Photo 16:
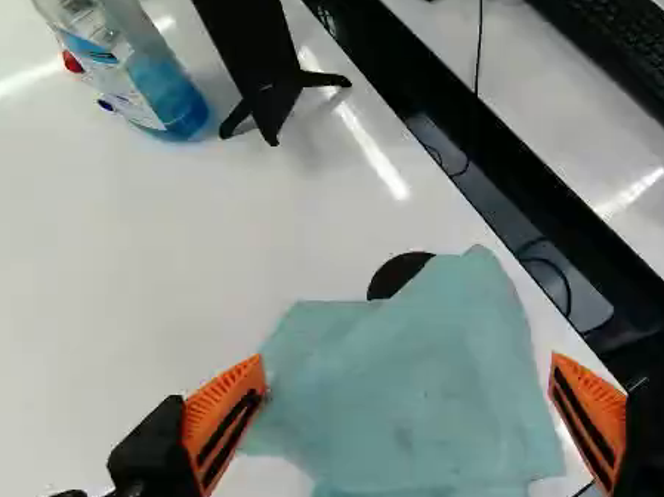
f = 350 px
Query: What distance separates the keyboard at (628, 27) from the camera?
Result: Estimated at 35.5 centimeters.
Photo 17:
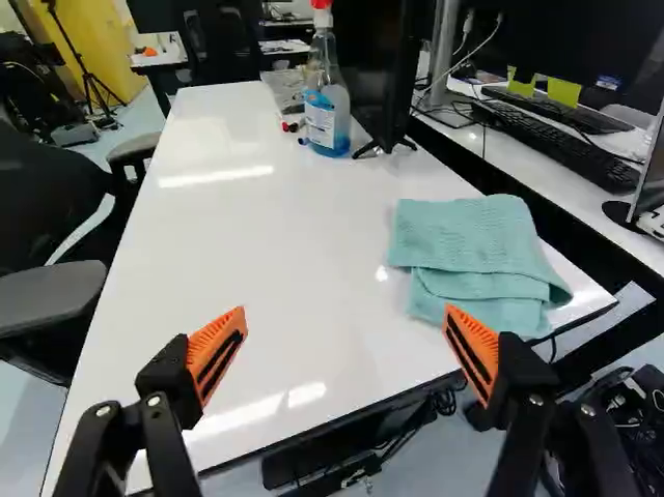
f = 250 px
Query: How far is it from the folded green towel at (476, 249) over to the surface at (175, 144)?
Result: That's roughly 66.9 centimeters.
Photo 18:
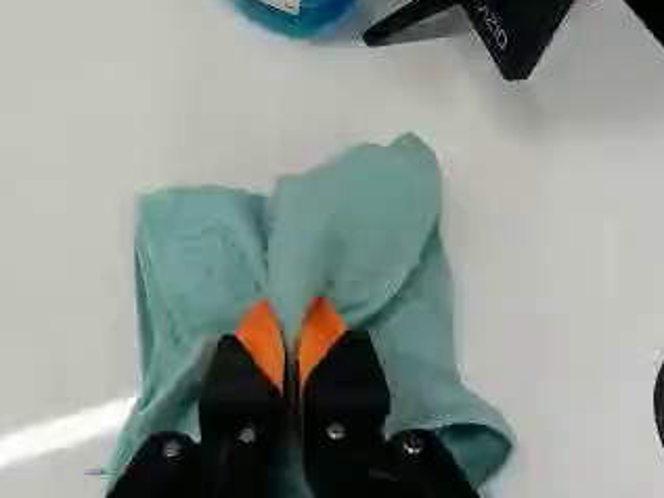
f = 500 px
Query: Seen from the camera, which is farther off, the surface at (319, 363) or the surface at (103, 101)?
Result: That would be the surface at (103, 101).
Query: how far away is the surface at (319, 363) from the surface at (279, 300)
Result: Roughly 2.7 centimeters.
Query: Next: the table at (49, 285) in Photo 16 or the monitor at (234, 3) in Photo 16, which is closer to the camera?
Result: The closer one is the monitor.
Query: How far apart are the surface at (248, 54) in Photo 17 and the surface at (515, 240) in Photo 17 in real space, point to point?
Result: Around 161.2 centimeters, point to point.
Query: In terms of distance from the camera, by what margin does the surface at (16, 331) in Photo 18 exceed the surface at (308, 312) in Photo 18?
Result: 5.8 centimeters farther.
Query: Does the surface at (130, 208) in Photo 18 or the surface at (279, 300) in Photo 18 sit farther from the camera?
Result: It's the surface at (130, 208) in Photo 18.
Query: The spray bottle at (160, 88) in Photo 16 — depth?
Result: Depth: 37.3 centimeters.
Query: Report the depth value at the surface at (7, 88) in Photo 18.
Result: Approximately 27.3 centimeters.
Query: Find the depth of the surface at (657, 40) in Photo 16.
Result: Roughly 34.3 centimeters.
